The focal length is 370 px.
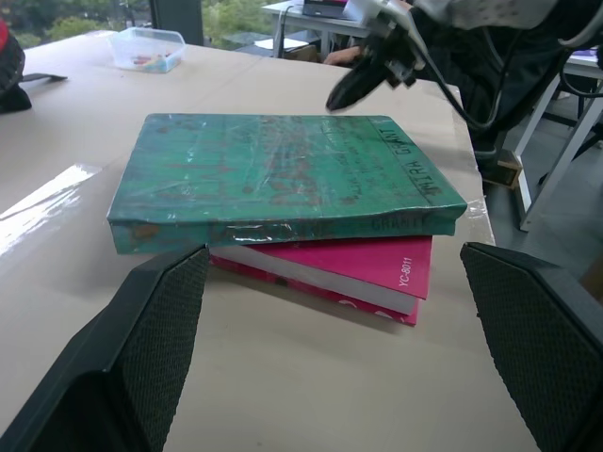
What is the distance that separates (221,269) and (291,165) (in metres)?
0.094

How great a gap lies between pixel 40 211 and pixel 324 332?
25.7 centimetres

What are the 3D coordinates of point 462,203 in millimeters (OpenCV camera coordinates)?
(109, -16, 251)

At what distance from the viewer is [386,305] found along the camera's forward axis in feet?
0.774

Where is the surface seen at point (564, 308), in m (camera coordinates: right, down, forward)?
(0.047, 0.015, 0.066)

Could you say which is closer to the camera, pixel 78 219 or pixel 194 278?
pixel 194 278

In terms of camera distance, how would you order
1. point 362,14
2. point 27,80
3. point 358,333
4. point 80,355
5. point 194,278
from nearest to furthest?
point 80,355 → point 194,278 → point 358,333 → point 362,14 → point 27,80

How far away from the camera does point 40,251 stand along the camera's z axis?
267mm

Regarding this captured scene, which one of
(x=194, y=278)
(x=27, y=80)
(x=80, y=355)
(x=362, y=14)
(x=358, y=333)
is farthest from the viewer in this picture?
(x=27, y=80)

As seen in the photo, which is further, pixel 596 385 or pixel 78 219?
pixel 78 219

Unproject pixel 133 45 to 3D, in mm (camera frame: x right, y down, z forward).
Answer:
(-289, -313, 631)

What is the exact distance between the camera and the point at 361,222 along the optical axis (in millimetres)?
239

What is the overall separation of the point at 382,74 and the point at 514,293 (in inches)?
12.61

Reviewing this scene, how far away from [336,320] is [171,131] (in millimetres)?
212

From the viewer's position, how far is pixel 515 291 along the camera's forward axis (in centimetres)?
7.9

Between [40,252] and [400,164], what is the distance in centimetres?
28.0

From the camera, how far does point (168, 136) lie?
1.019 ft

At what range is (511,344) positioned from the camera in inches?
3.13

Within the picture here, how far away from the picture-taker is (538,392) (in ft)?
0.231

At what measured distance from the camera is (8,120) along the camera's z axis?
1.480 feet

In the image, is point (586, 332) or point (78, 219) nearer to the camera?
point (586, 332)

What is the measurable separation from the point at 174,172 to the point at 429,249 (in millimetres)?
186

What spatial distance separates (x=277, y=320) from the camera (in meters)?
0.231
